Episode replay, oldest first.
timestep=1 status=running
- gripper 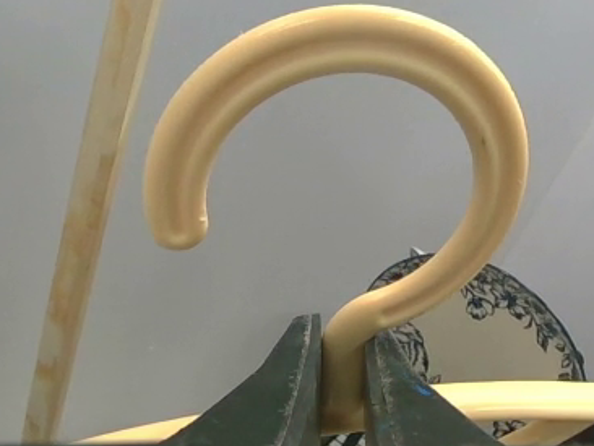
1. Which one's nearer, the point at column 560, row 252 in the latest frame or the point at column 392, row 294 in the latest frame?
the point at column 392, row 294 in the latest frame
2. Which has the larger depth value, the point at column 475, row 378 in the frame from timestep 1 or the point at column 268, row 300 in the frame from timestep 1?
the point at column 268, row 300 in the frame from timestep 1
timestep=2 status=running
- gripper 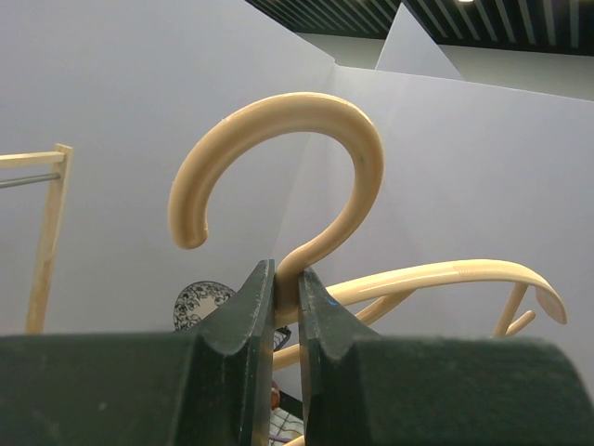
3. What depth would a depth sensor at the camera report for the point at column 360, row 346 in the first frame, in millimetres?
129 mm
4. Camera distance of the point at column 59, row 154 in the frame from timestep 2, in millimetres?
526 mm
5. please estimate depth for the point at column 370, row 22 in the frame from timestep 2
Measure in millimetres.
3635 mm
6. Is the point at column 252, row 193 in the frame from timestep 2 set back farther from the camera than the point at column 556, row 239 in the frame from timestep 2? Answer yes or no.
yes
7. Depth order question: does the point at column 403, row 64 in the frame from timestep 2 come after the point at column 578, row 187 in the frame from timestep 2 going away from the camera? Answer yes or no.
yes
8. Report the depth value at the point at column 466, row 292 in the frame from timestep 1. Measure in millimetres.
520 mm
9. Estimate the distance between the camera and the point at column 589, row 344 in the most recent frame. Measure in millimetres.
663 mm
